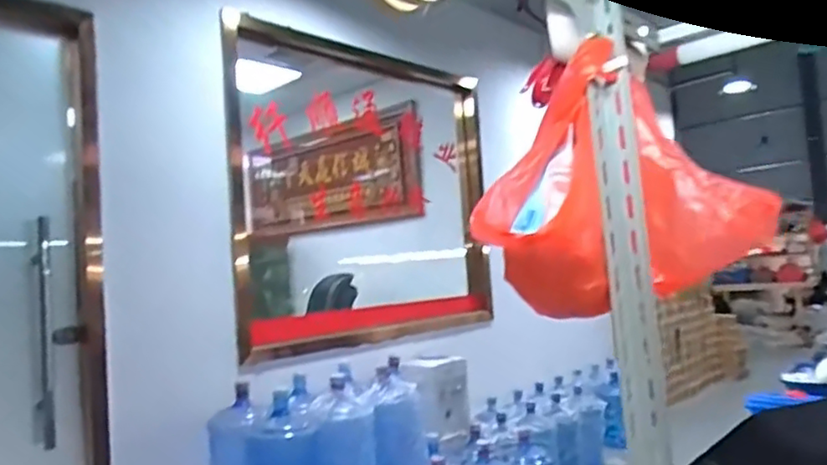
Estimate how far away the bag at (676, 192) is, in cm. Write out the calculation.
Edge pixels: (570, 58), (769, 243)
Physical size ~ 27.7 cm
Apparent size = sqrt((769 - 570)**2 + (243 - 58)**2) = 272 px
Focal length ~ 630 px
Distance from the camera = focal length * physical size / apparent size = 630 * 27.7 / 272 = 64.2 cm
